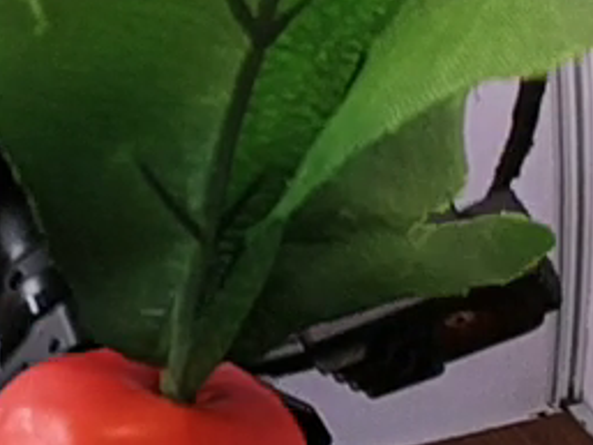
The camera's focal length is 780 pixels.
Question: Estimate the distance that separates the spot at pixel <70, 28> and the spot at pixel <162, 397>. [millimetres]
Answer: 39 millimetres.

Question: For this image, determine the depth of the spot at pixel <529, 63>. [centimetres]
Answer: 6.7 centimetres.

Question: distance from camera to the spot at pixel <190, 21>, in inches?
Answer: 2.6 inches.

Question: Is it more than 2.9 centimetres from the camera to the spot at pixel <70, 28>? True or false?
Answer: True.

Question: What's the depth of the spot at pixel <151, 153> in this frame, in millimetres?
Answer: 72 millimetres.

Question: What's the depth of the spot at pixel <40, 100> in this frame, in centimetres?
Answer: 6.8 centimetres.

